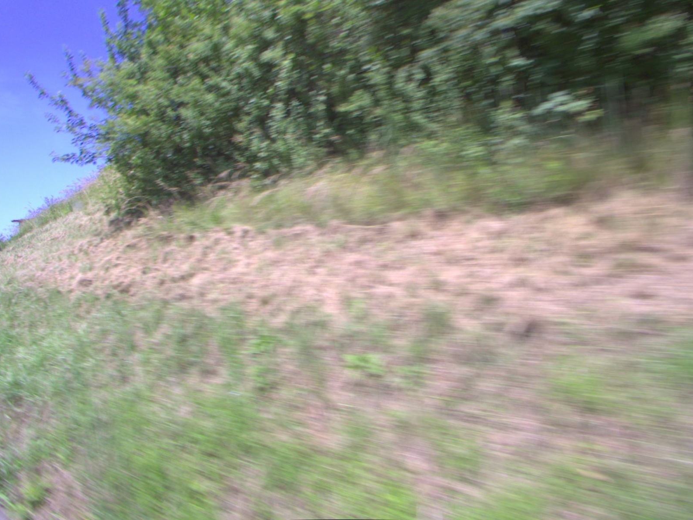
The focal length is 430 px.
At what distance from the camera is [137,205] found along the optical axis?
8.09 m

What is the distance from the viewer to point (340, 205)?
4420mm

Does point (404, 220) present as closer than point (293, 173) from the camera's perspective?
Yes

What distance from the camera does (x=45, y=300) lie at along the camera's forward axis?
17.8ft

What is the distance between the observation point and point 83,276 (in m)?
5.89

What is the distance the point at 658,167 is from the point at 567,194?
2.06ft

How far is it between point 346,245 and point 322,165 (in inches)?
75.8

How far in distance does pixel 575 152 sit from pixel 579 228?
0.76m

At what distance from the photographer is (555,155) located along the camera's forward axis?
3597mm

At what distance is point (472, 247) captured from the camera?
130 inches

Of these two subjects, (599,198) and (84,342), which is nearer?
(599,198)

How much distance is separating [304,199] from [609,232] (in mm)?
2874

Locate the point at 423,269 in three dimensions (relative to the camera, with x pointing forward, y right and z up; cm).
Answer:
(323, 59, -7)

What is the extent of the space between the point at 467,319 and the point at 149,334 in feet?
9.46

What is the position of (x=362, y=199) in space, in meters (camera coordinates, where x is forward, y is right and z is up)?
(4.04, 0.15, 0.55)

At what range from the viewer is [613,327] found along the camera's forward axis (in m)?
2.20

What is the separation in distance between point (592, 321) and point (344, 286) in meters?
1.74

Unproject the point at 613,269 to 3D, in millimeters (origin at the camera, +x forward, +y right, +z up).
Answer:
(2631, 1642, -59)

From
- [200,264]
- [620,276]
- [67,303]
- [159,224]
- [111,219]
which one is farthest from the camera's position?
[111,219]

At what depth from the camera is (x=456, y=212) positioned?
376 centimetres

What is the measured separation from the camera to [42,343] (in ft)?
14.5

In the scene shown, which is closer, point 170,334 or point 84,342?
point 170,334

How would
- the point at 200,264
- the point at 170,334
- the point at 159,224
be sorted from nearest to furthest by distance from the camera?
the point at 170,334 → the point at 200,264 → the point at 159,224
